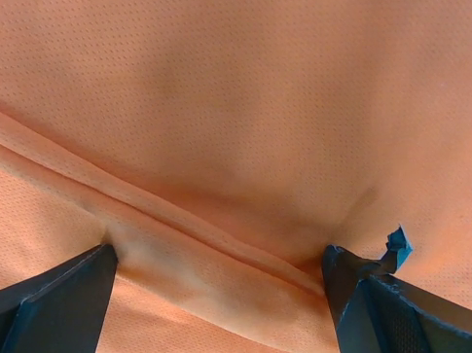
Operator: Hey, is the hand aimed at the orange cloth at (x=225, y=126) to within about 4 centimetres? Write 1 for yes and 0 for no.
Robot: 0
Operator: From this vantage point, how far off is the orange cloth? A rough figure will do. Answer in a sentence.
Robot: It's roughly 12 centimetres from the lens.
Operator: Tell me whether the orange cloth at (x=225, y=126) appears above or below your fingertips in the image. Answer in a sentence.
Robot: The orange cloth at (x=225, y=126) appears above the fingertips in the image.
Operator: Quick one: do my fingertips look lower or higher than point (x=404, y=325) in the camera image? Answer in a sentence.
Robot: The fingertips are higher in the camera image.
